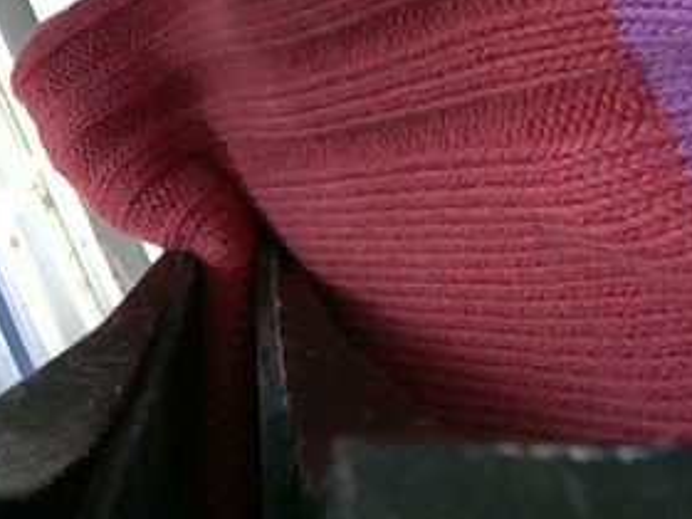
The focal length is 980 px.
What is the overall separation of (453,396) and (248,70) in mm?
48

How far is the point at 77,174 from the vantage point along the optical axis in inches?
5.42

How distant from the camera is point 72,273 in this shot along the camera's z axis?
8.81 inches

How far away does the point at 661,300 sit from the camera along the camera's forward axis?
0.330 ft

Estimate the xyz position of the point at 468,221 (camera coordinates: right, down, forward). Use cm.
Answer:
(1.4, -0.4, 11.0)

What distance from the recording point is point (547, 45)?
0.09m

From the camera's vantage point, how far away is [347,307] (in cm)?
12.9

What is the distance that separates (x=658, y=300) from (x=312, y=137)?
45mm

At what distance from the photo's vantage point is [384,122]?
0.367 ft

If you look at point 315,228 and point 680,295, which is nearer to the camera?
point 680,295

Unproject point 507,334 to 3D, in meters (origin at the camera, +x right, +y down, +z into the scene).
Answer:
(0.018, 0.008, 0.115)

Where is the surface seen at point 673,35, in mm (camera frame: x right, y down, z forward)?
(29, -20, 87)

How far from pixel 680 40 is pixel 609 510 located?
0.06 m

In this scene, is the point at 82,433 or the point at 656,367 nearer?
the point at 82,433

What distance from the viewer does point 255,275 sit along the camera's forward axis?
133mm

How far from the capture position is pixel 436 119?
0.351ft

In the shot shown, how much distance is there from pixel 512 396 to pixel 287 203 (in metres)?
0.04

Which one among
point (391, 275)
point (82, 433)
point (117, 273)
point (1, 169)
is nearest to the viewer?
point (82, 433)

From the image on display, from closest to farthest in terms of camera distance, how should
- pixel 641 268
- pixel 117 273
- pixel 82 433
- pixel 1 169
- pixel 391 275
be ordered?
pixel 82 433 < pixel 641 268 < pixel 391 275 < pixel 117 273 < pixel 1 169

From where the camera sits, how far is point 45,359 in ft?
0.31

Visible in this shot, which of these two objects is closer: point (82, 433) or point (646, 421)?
point (82, 433)
